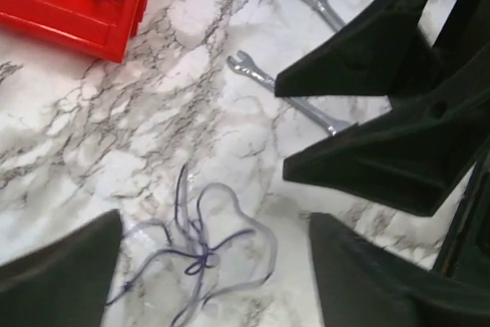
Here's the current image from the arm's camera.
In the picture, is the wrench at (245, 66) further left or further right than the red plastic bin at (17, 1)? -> right
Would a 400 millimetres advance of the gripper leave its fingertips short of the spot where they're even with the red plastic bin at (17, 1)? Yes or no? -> No
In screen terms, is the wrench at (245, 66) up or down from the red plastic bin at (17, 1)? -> down
